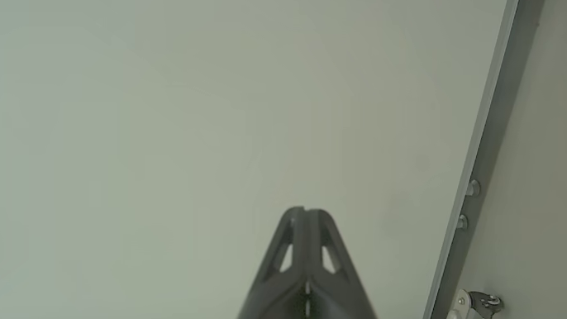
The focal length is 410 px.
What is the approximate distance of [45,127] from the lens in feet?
2.230

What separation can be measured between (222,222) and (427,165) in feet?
1.353

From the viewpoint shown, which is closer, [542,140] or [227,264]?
[542,140]

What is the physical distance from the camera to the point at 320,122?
2.362 feet

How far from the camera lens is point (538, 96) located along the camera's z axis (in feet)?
2.256

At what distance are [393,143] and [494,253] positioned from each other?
1.067 ft

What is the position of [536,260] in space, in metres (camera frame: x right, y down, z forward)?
(0.442, 0.176, 0.683)

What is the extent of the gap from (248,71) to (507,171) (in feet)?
1.719

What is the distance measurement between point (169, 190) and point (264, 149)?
7.65 inches

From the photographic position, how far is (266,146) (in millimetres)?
734

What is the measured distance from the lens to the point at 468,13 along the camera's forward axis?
651 mm

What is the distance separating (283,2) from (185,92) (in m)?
0.213

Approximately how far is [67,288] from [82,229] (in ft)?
0.557

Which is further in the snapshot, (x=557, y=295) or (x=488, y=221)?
(x=488, y=221)

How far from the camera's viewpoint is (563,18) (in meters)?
0.630

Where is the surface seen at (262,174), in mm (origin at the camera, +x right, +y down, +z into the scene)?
(-39, 29, 757)

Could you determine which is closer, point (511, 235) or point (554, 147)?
point (554, 147)

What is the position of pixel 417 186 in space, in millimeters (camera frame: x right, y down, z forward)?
(265, 54, 794)

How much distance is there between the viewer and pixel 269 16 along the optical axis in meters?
0.638

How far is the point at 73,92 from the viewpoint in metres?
0.663

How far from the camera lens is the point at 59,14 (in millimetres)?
614
